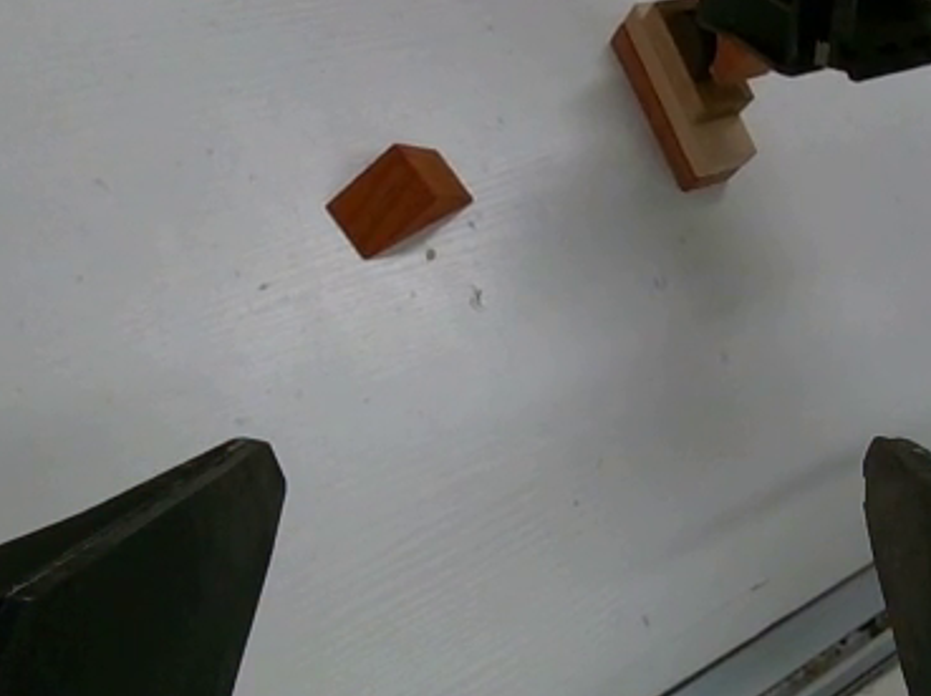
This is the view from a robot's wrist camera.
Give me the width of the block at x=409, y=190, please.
3.3 cm

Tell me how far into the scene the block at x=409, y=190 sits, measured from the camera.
40.0 cm

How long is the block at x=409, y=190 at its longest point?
5.2 cm

